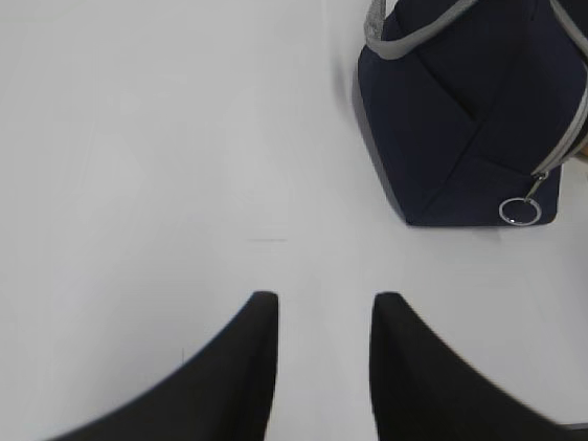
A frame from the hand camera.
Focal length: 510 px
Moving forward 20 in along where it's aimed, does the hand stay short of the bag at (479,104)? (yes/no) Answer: no
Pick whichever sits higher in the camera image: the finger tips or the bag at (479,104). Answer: the bag at (479,104)
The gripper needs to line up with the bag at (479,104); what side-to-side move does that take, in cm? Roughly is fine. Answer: right: 10 cm
